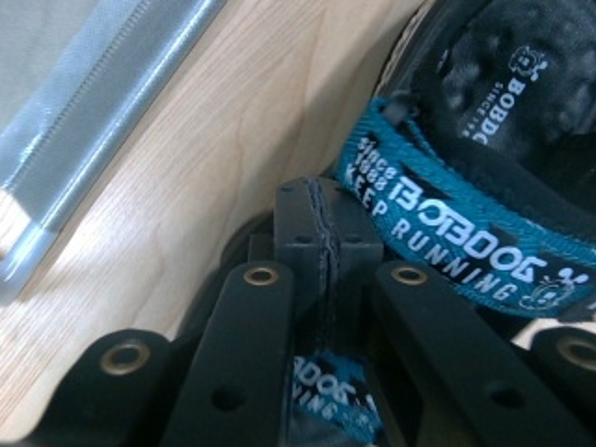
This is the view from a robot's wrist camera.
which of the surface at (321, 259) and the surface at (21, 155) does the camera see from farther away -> The farther one is the surface at (21, 155).
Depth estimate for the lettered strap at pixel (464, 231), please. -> About 91mm.
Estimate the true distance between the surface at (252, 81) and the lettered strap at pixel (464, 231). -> They're about 107mm apart.
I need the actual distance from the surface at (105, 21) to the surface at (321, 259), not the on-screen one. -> approx 143mm
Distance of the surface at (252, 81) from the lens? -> 161mm.
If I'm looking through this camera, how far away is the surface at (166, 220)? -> Roughly 161mm.
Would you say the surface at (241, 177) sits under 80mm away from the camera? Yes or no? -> no
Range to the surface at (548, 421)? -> 48mm or so.
